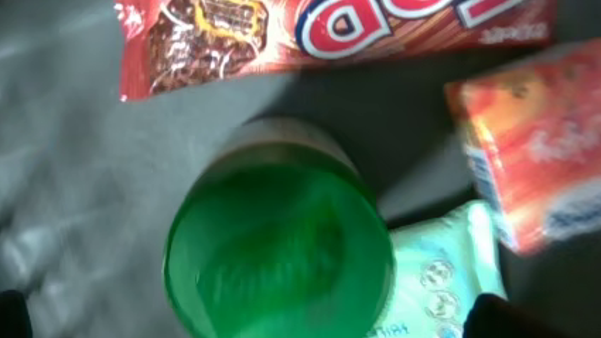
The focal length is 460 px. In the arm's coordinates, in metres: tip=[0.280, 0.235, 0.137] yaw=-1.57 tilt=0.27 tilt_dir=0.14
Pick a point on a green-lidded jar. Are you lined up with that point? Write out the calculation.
Green-lidded jar: pixel (276, 262)
Spot straight below the gripper: (244, 258)
Gap right in the picture ~ 0.009 m
Gap up in the picture ~ -0.001 m
Picture right, in the arm's axes = (cos(yaw), sin(yaw)) = (cos(-1.57), sin(-1.57)) = (0.001, -1.000)
Picture up, in the arm's axes = (-sin(yaw), cos(yaw)) = (1.000, 0.001)
Move = gap right * picture right + gap up * picture up = 0.009 * (0.001, -1.000) + (-0.001) * (1.000, 0.001) = (-0.001, -0.009) m
New position = tip + move = (0.280, 0.235) + (-0.001, -0.009) = (0.279, 0.226) m
Length of the move = sqrt((-0.001)**2 + (-0.009)**2) = 0.009 m
Lined up (within 0.02 m)? 0.009 < 0.02, so yes
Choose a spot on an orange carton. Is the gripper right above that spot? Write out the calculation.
Orange carton: pixel (552, 142)
Spot straight below the gripper: (244, 258)
Gap right in the picture ~ 0.113 m
Gap up in the picture ~ 0.026 m
Picture right, in the arm's axes = (cos(yaw), sin(yaw)) = (cos(-1.57), sin(-1.57)) = (0.001, -1.000)
Picture up, in the arm's axes = (-sin(yaw), cos(yaw)) = (1.000, 0.001)
Move = gap right * picture right + gap up * picture up = 0.113 * (0.001, -1.000) + 0.026 * (1.000, 0.001) = (0.026, -0.113) m
New position = tip + move = (0.280, 0.235) + (0.026, -0.113) = (0.306, 0.122) m
Length of the move = sqrt(0.026**2 + (-0.113)**2) = 0.116 m
Lined up (within 0.02 m)? 0.116 >= 0.02, so no
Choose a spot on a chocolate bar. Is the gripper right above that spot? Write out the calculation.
Chocolate bar: pixel (340, 7)
Spot straight below the gripper: (244, 258)
Gap right in the picture ~ 0.034 m
Gap up in the picture ~ 0.075 m
Picture right, in the arm's axes = (cos(yaw), sin(yaw)) = (cos(-1.57), sin(-1.57)) = (0.001, -1.000)
Picture up, in the arm's axes = (-sin(yaw), cos(yaw)) = (1.000, 0.001)
Move = gap right * picture right + gap up * picture up = 0.034 * (0.001, -1.000) + 0.075 * (1.000, 0.001) = (0.075, -0.034) m
New position = tip + move = (0.280, 0.235) + (0.075, -0.034) = (0.355, 0.201) m
Length of the move = sqrt(0.075**2 + (-0.034)**2) = 0.082 m
Lined up (within 0.02 m)? 0.082 >= 0.02, so no
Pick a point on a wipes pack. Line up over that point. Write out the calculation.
Wipes pack: pixel (439, 283)
Spot straight below the gripper: (244, 258)
Gap right in the picture ~ 0.080 m
Gap up in the picture ~ -0.035 m
Picture right, in the arm's axes = (cos(yaw), sin(yaw)) = (cos(-1.57), sin(-1.57)) = (0.001, -1.000)
Picture up, in the arm's axes = (-sin(yaw), cos(yaw)) = (1.000, 0.001)
Move = gap right * picture right + gap up * picture up = 0.080 * (0.001, -1.000) + (-0.035) * (1.000, 0.001) = (-0.035, -0.080) m
New position = tip + move = (0.280, 0.235) + (-0.035, -0.080) = (0.245, 0.155) m
Length of the move = sqrt((-0.035)**2 + (-0.080)**2) = 0.087 m
Lined up to begin with (within 0.02 m)? 0.087 >= 0.02, so no
